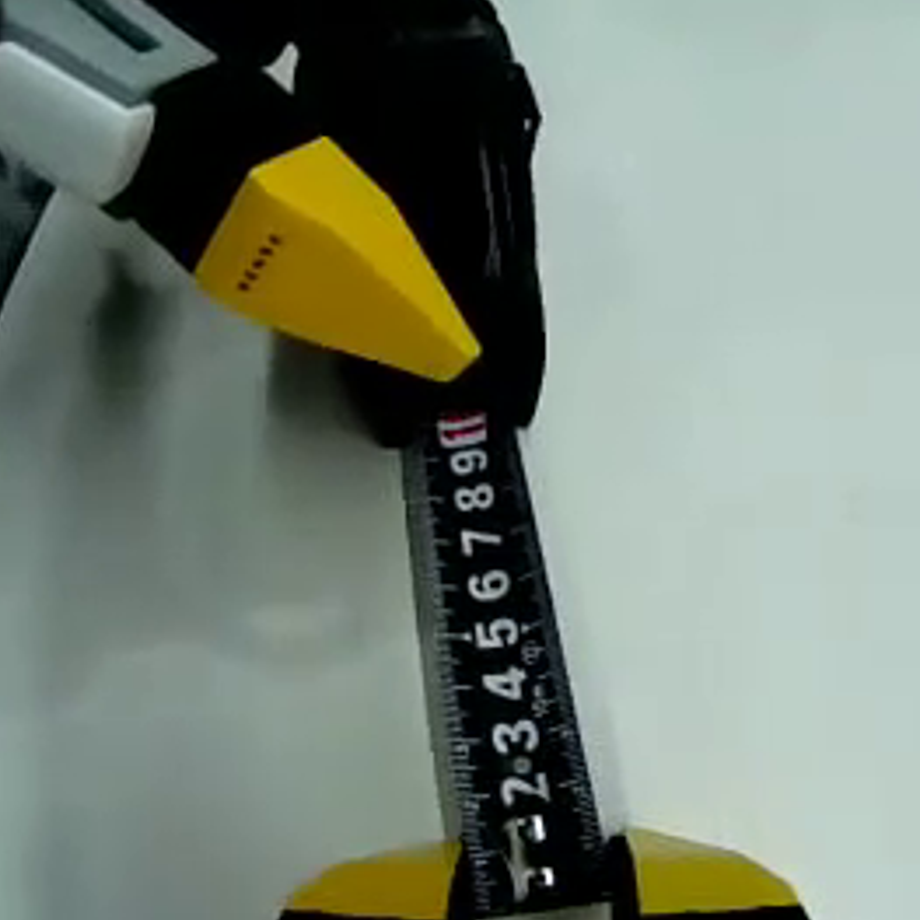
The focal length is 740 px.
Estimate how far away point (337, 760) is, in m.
0.135
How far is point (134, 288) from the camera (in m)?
0.208
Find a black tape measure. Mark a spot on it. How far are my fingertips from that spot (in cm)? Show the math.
Where the fingertips would meet: at (541, 832), depth ≈ 12.5 cm
Black tape measure: at (501, 701), depth ≈ 12.9 cm
Ahead = object depth - fingertip depth = 12.9 - 12.5 = 0.4 cm
Right of the fingertips ≈ -0.7 cm
Down from the fingertips ≈ -2.5 cm
Straight-line distance = √(ahead² + right² + down²) = √(0.4² + (-0.7)² + (-2.5)²) = 2.6 cm
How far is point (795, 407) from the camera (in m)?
0.170
